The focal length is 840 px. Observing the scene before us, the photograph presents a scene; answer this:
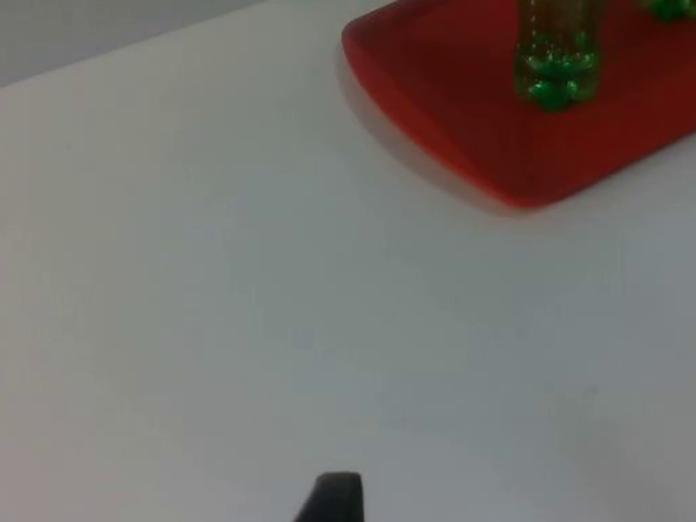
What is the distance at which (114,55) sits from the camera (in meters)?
0.74

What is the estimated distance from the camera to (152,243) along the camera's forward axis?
1.887 ft

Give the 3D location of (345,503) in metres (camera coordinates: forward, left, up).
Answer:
(0.103, 0.000, -0.030)

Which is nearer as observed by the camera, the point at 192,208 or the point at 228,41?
the point at 192,208

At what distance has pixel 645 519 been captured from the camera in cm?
39.7

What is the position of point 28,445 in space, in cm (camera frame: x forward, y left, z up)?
(47.8, 17.9, -10.4)

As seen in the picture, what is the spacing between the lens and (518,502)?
0.41m

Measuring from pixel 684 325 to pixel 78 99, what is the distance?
0.49m

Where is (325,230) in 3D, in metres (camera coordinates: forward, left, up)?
(0.560, 0.015, 0.020)

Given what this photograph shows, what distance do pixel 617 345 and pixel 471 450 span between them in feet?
0.34

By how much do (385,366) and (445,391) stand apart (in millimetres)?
39

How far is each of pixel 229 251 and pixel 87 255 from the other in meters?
0.10

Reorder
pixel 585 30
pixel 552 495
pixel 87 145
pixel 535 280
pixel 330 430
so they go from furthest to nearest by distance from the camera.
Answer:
1. pixel 87 145
2. pixel 585 30
3. pixel 535 280
4. pixel 330 430
5. pixel 552 495

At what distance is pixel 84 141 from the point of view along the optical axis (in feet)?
2.17

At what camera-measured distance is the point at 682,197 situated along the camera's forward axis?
1.753 ft

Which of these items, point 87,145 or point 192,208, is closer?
point 192,208

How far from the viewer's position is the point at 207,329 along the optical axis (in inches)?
20.37

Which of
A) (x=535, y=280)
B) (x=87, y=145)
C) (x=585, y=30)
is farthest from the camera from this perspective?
(x=87, y=145)

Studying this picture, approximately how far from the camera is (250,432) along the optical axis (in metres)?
0.46

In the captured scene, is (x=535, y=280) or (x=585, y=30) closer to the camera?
(x=535, y=280)

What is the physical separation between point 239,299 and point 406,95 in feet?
0.65

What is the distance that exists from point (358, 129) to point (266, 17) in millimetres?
180

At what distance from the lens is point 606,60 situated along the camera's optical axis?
24.96 inches
